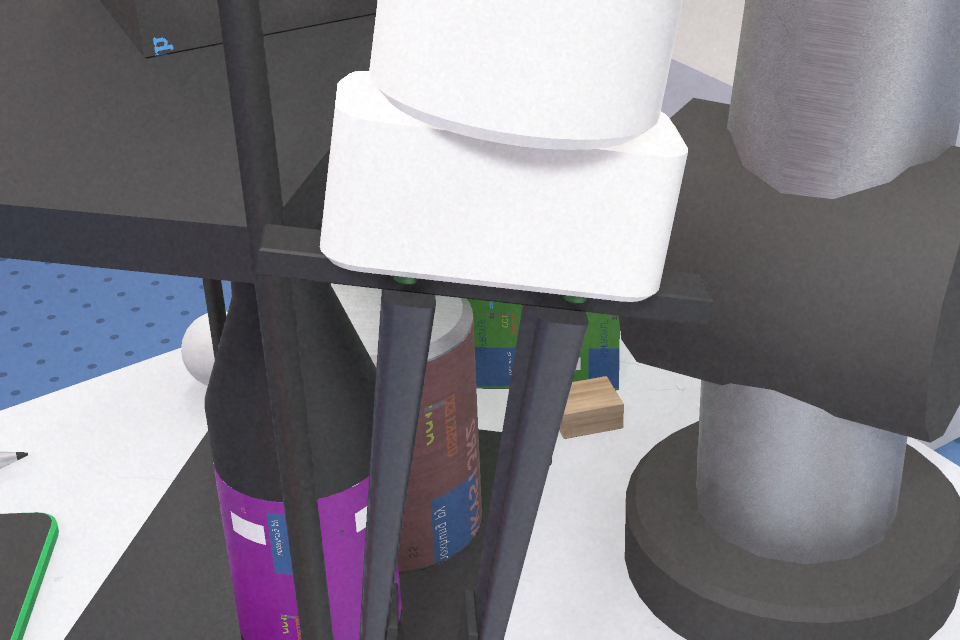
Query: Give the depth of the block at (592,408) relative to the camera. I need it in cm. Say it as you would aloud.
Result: seventy-three centimetres
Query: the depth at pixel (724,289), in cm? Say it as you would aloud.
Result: fifty-four centimetres
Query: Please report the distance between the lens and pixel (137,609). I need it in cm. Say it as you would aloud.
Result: sixty-two centimetres
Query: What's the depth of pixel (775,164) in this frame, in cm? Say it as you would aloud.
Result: fifty-three centimetres
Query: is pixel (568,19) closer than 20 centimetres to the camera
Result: no
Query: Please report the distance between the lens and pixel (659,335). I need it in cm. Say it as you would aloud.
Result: fifty-six centimetres
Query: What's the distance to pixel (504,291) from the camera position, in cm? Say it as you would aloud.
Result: thirty centimetres
